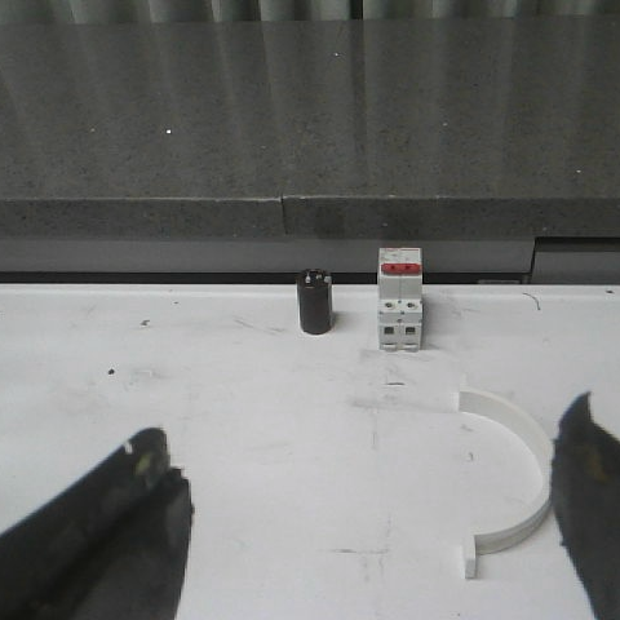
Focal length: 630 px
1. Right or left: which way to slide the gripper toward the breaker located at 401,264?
right
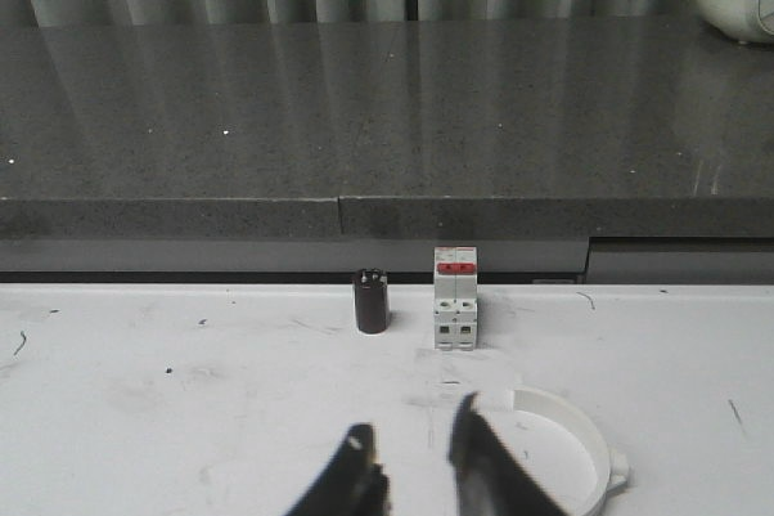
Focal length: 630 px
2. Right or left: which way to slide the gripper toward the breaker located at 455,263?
right
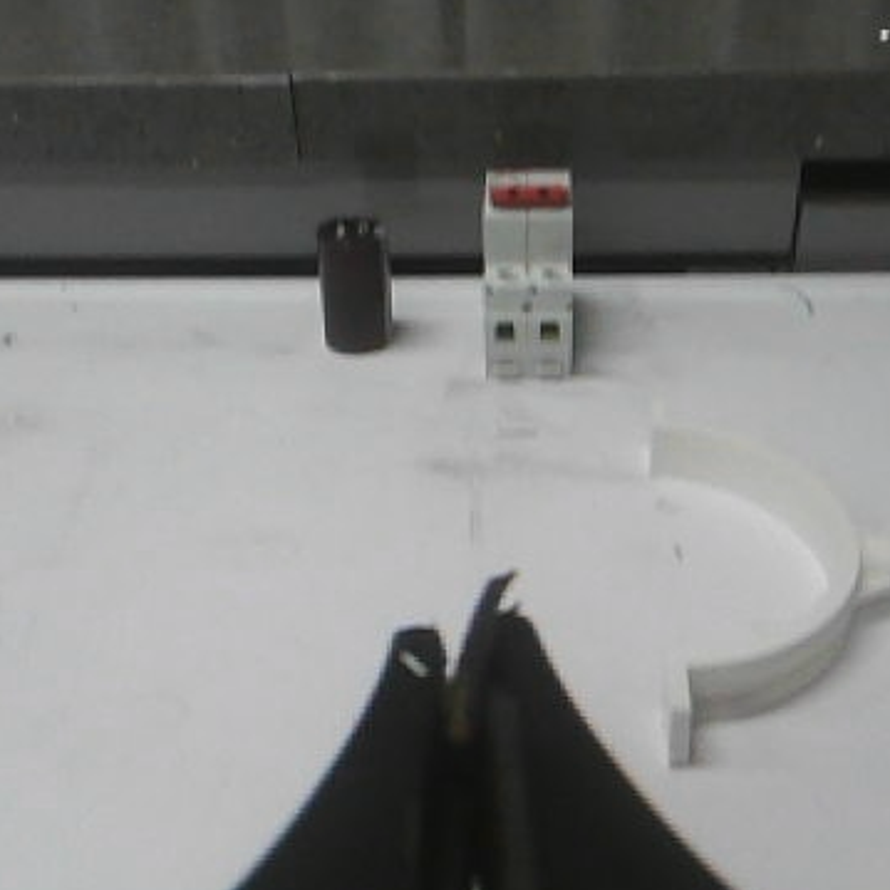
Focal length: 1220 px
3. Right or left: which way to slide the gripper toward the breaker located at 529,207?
right
